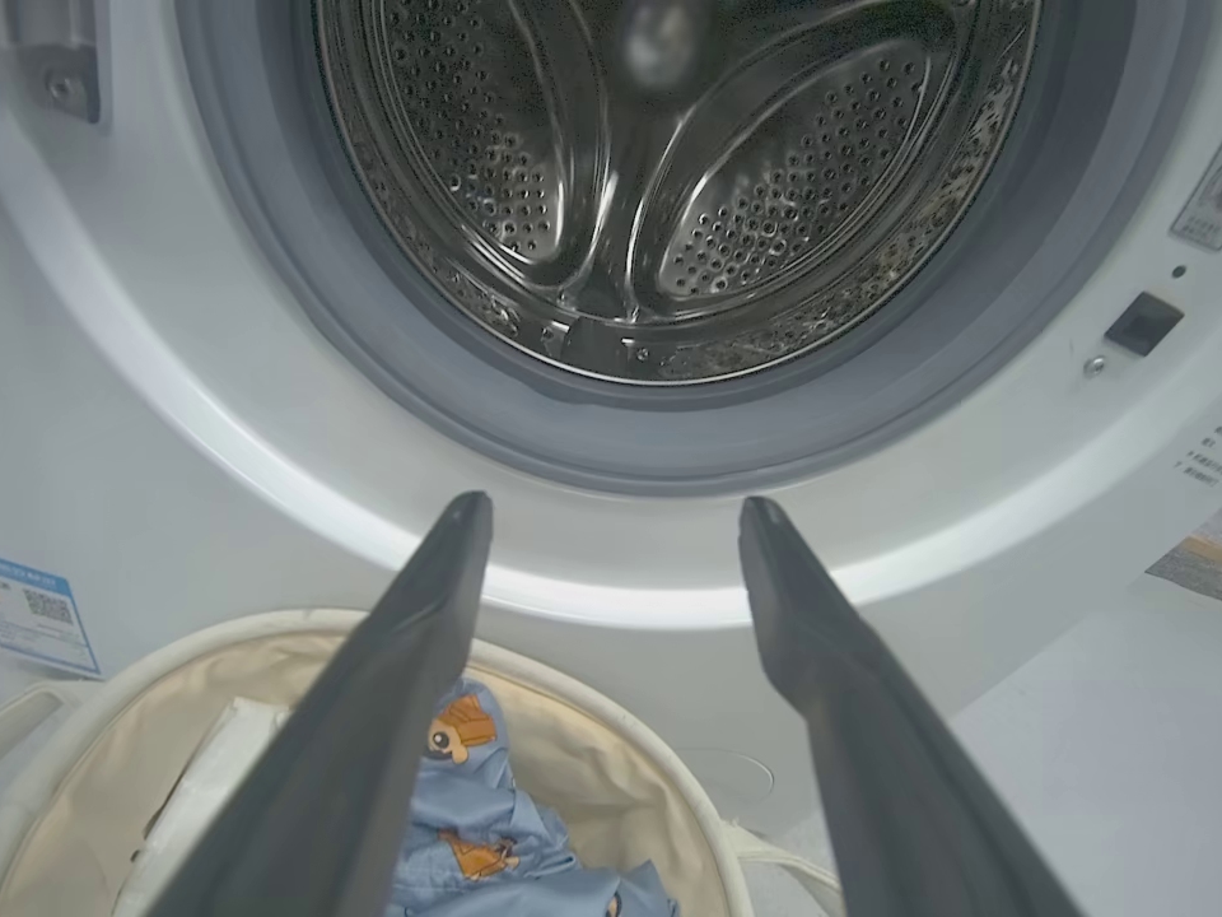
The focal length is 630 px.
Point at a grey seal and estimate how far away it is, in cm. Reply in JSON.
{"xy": [965, 381], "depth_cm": 25.1}
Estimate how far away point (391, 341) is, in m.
0.249
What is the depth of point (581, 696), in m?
0.320
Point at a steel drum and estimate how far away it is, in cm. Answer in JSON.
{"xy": [661, 191], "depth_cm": 49.4}
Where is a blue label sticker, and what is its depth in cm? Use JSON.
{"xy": [24, 610], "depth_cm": 33.0}
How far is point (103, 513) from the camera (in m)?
0.282
